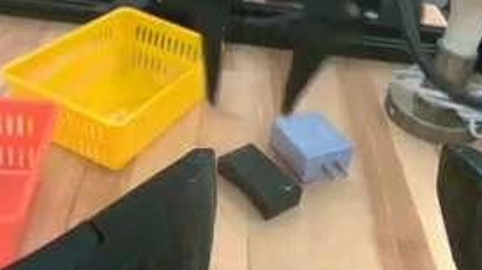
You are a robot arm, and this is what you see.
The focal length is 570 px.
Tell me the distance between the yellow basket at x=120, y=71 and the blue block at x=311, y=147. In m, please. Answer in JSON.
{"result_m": 0.204}
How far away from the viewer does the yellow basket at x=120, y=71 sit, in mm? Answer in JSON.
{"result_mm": 539}
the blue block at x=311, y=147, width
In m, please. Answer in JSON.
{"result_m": 0.048}
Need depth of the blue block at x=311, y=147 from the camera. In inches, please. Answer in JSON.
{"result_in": 17.8}
